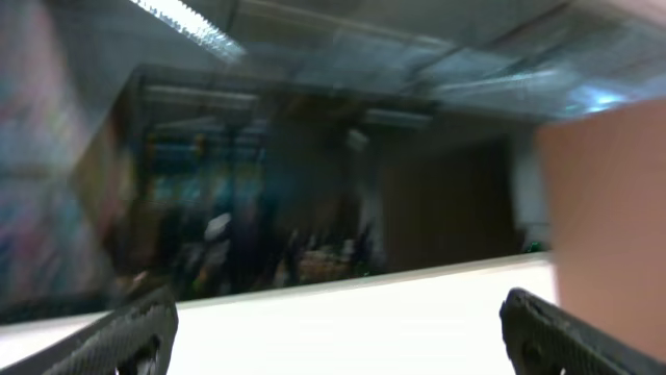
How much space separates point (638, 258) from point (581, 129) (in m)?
0.369

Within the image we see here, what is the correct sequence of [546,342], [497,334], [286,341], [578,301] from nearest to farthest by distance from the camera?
[546,342] → [286,341] → [497,334] → [578,301]

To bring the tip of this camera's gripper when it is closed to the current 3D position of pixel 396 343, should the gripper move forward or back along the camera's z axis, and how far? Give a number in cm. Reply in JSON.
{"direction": "forward", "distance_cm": 65.6}

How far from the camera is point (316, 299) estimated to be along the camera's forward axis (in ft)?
2.316

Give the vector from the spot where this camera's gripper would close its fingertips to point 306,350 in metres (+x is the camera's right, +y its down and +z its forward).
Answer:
(-0.055, 0.286, 0.571)

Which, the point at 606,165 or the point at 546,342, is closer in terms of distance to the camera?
the point at 546,342

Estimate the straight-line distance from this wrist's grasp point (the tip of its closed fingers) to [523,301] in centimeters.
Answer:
5.0

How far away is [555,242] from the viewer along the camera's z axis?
39.83 inches

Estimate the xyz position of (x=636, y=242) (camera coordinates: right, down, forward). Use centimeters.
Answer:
(77.5, 13.8, 86.0)

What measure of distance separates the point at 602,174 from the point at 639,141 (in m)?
0.114

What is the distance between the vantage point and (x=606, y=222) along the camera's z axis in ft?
2.985

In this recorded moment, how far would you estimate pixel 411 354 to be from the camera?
76.0 cm

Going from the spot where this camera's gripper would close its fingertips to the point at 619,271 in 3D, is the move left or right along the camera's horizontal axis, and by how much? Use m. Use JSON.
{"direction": "right", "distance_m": 0.757}

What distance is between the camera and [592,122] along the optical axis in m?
0.930

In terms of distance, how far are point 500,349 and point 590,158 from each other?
58.2cm

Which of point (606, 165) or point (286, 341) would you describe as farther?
point (606, 165)

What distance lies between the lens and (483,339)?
85.9cm

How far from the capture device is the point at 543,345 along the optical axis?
0.078 meters

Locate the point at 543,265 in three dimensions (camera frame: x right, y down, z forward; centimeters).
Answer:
(62.6, 22.9, 100.5)

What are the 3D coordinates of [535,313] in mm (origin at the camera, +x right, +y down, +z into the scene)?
(48, 30, 80)

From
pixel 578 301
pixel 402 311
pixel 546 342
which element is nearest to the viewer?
pixel 546 342

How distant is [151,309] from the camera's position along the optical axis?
82 mm

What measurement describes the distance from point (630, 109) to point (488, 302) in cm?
61.9

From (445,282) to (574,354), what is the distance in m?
0.836

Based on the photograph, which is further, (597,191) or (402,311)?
(597,191)

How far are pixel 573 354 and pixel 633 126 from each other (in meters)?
1.087

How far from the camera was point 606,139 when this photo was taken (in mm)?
907
